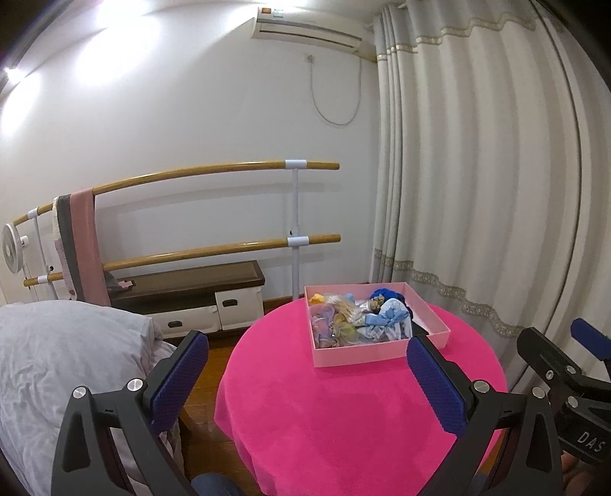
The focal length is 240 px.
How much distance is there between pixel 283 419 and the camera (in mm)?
292

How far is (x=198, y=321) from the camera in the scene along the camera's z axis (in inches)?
53.25

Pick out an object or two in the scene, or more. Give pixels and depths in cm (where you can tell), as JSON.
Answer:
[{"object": "curtain", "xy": [477, 171], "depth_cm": 95.8}, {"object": "grey cover", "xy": [68, 366]}, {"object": "round table", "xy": [343, 411], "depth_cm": 30.4}, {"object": "pink box", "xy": [359, 352], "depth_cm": 38.9}]

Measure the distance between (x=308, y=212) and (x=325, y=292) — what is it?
114.4cm

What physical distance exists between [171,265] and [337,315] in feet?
4.650

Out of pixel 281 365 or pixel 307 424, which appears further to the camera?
pixel 281 365

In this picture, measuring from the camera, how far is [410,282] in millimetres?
1527

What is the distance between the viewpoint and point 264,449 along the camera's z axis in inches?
9.56

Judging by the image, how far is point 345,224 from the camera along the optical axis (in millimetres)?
1787

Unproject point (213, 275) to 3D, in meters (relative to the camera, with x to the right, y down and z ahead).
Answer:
(-0.588, 0.066, 1.439)

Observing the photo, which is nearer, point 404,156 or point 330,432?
point 330,432

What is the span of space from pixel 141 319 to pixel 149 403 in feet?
2.178

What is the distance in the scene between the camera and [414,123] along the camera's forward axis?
1.219 m

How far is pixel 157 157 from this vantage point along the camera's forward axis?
1.172 m

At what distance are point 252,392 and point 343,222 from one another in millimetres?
1567

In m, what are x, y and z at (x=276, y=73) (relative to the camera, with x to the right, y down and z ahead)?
(-0.200, -1.270, 1.212)

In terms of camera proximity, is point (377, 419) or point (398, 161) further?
point (398, 161)

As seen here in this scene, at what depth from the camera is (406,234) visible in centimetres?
147.1
